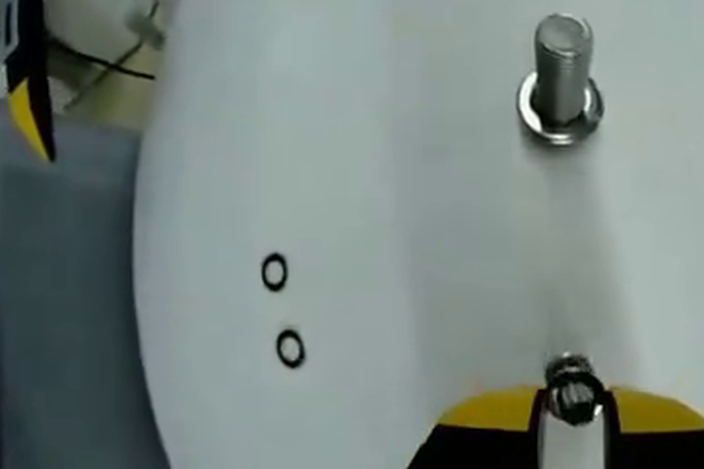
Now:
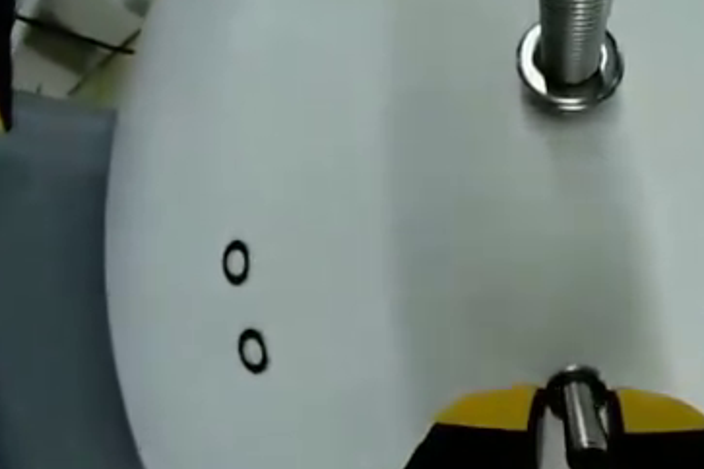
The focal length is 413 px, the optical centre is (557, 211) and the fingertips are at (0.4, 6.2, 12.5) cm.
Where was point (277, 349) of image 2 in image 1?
[313, 347]
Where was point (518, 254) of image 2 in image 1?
[520, 268]
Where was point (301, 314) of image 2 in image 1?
[334, 318]
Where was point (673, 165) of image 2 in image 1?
[648, 187]
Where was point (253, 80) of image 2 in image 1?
[277, 112]
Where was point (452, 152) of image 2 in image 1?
[463, 180]
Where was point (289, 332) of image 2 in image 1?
[325, 332]
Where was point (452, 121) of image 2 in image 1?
[462, 153]
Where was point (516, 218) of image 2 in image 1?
[518, 235]
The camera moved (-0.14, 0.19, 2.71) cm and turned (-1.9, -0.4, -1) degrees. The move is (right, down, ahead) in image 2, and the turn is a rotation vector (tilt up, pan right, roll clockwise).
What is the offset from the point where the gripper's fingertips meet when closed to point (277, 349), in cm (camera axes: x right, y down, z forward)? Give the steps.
In image 1: (313, 347)
Lens distortion: too large to triangulate
Depth ≈ 13.0 cm
Right of the camera ≈ -11.2 cm
Down from the camera ≈ 5.5 cm
Offset = (right, down, depth) - fingertips = (-11.2, 5.5, 13.0) - (0.4, 6.2, 12.5) = (-11.6, -0.7, 0.5) cm
Would the fingertips close on that exact spot? no
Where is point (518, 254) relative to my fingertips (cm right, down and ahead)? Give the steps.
In image 1: (520, 268)
Lens distortion: small
Corrected for the turn = (520, 268) rotated by (1.9, 0.4, 1) degrees = (522, 253)
Shift in x = 522 - 518 = 4 px, too small to triangulate
Depth ≈ 13.8 cm
Right of the camera = (x - centre x) * depth / focal length = (518 - 557) * 13.8 / 413 = -1.3 cm
Down from the camera = (y - centre y) * depth / focal length = (254 - 211) * 13.8 / 413 = 1.4 cm
Offset = (right, down, depth) - fingertips = (-1.3, 1.4, 13.8) - (0.4, 6.2, 12.5) = (-1.7, -4.8, 1.3) cm
Would the fingertips close on that exact spot? no
